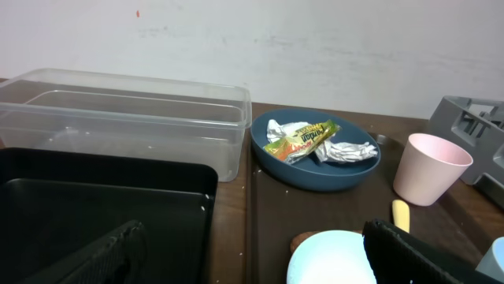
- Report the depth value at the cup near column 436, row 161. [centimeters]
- 31.5 centimeters
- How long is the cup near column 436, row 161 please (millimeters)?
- 99 millimeters
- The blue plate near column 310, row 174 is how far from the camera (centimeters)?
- 33.7 centimeters
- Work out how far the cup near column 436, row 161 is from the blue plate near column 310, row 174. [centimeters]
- 15.5 centimeters
